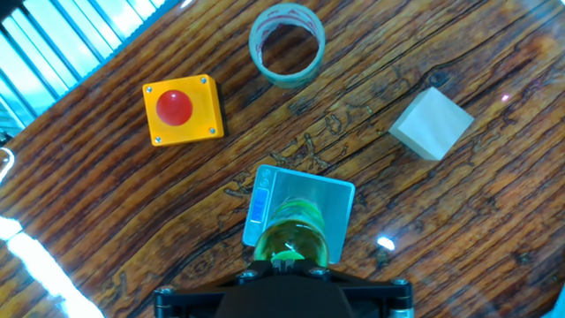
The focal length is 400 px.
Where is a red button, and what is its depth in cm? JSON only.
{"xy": [173, 102], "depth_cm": 43.3}
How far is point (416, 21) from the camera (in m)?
0.498
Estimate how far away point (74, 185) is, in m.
0.530
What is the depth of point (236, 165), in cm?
51.8
